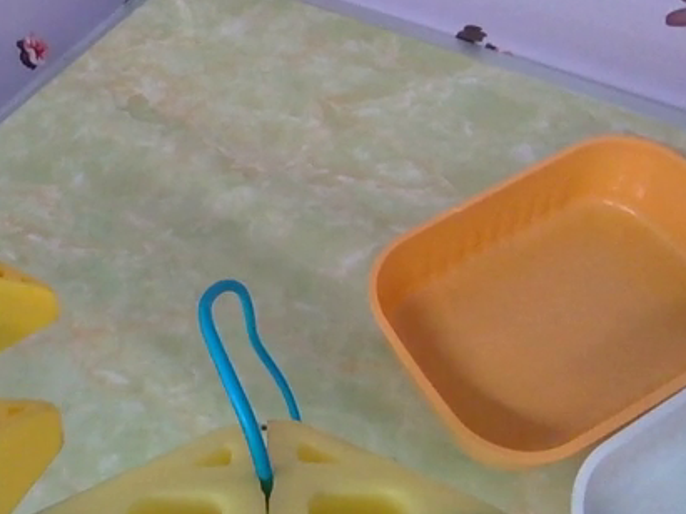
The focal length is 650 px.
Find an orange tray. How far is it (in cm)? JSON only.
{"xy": [558, 304], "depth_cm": 45.6}
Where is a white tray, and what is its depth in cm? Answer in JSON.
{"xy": [676, 493], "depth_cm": 37.6}
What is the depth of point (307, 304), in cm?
49.1
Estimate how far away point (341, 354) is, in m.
0.463
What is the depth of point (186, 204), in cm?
56.7
